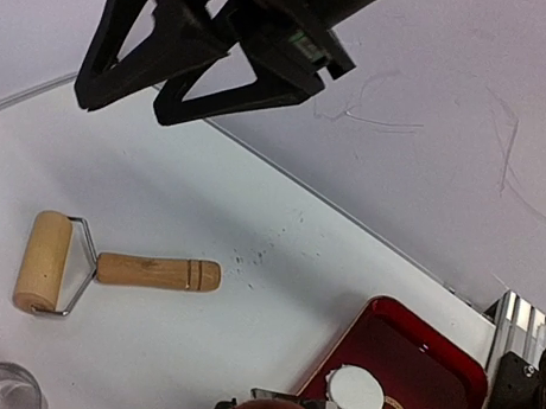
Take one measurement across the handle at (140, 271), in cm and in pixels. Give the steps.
Physical span ≈ 11.2 cm
Edge pixels: (98, 268), (220, 277)
Apparent span = √((220 - 98)² + (277 - 268)²) = 122 px
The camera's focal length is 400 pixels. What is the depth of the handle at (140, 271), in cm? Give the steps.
Depth = focal length · physical span / apparent span = 400 · 11.2 / 122 = 36.7 cm
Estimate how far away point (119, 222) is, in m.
0.41
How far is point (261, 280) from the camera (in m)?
0.41
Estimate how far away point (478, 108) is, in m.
0.38
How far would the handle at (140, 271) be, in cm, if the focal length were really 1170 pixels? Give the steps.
Depth = focal length · physical span / apparent span = 1170 · 11.2 / 122 = 107.4 cm
